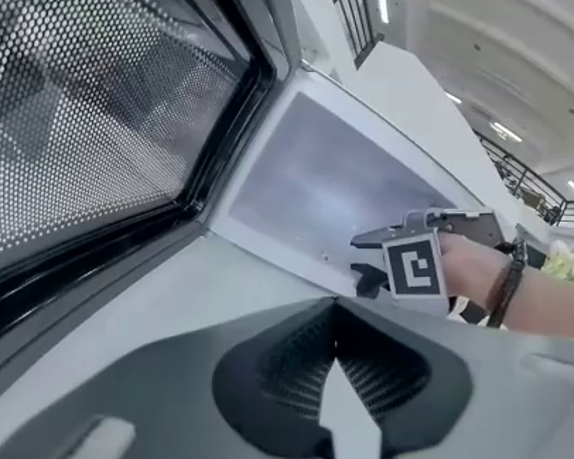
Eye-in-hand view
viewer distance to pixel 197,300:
21 cm
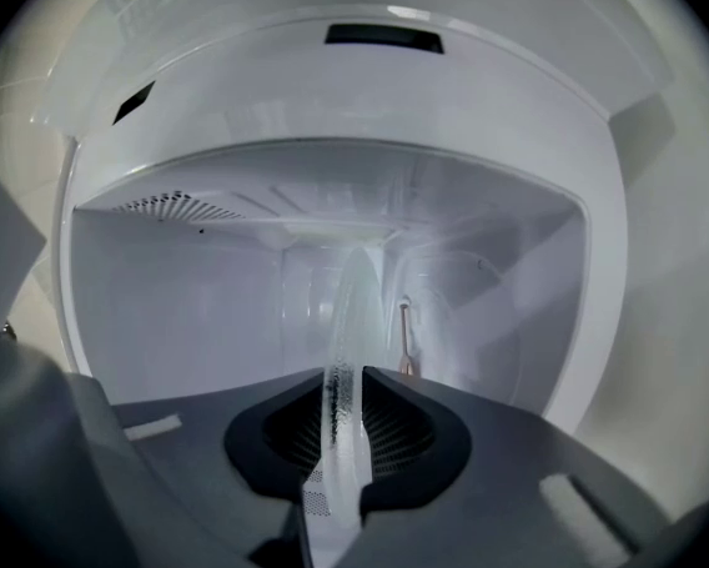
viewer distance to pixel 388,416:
8 cm
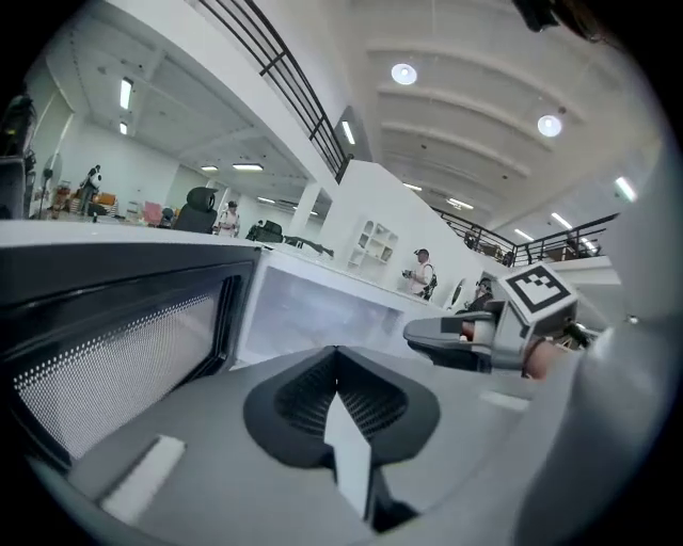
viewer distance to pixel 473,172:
325 cm
